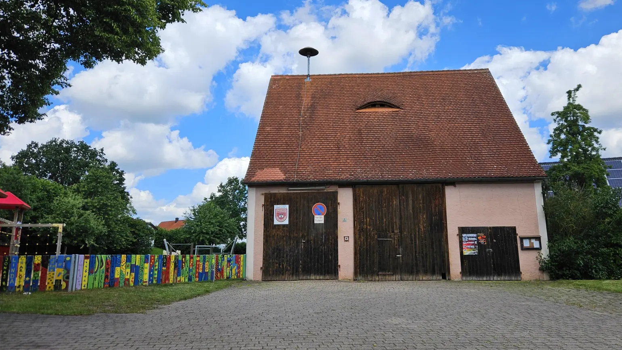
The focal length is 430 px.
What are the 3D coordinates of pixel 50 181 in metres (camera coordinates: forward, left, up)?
(41.00, 24.67, -0.65)

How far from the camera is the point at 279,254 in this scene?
1608cm

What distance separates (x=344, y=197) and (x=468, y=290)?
18.7 feet

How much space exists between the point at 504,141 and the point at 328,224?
26.0 ft

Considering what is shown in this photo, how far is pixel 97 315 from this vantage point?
25.1ft

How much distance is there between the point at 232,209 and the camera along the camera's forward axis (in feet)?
213

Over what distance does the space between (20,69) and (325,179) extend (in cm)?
988

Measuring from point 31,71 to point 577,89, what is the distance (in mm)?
25765

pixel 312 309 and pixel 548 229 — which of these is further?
pixel 548 229

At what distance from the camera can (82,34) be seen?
987 cm

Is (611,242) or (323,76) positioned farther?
(323,76)

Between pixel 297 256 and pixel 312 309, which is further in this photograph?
pixel 297 256

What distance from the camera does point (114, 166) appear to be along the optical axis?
5755 cm

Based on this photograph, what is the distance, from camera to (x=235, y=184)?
68031 mm

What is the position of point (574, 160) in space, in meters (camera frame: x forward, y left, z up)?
(23.46, -14.27, 0.81)

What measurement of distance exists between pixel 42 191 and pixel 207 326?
35747 mm

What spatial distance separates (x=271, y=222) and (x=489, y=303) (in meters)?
8.68

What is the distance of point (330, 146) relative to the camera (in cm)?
1766

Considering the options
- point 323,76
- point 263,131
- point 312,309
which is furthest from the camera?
point 323,76

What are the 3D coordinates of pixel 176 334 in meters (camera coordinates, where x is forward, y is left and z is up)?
(6.25, 1.94, -2.31)

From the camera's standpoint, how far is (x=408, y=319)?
751 centimetres

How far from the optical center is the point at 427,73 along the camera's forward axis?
2158cm

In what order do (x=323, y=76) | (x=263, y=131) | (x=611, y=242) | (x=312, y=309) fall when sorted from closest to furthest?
(x=312, y=309) → (x=611, y=242) → (x=263, y=131) → (x=323, y=76)
